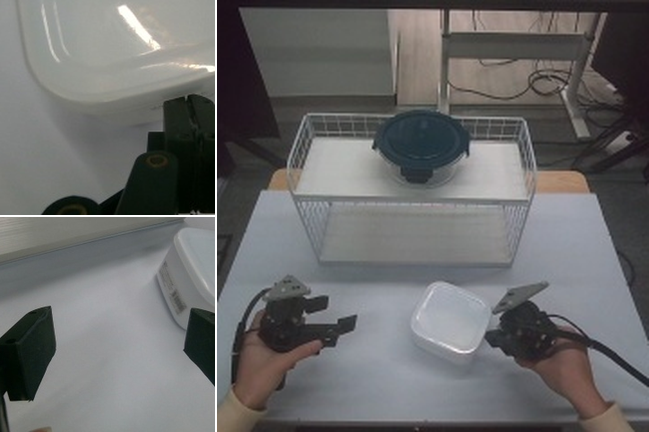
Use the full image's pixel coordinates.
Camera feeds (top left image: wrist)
The distance between the lens and the spot at pixel (3, 137) is 17.5 centimeters.
The distance between the lens and the spot at pixel (71, 184) is 15.6 centimeters.
The distance between the lens and the spot at pixel (29, 113) is 17.4 centimeters.
The distance between the lens and the spot at pixel (41, 174) is 16.2 centimeters.
The distance between the lens and the spot at pixel (193, 120) is 9.1 centimeters.
The distance between the lens and the spot at pixel (156, 174) is 6.8 centimeters.
The spot at pixel (127, 132) lies at roughly 15.4 centimeters from the camera.
Going straight from the spot at pixel (41, 174) to the spot at pixel (29, 113) covers 3.7 centimeters.
